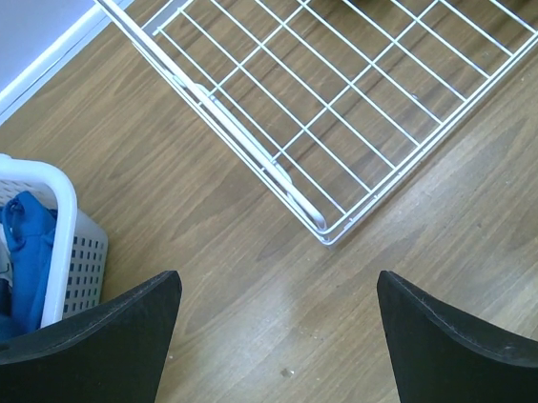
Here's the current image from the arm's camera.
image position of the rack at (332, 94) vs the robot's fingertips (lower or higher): higher
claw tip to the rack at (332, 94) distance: 10.4 inches
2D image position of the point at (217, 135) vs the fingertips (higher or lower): higher
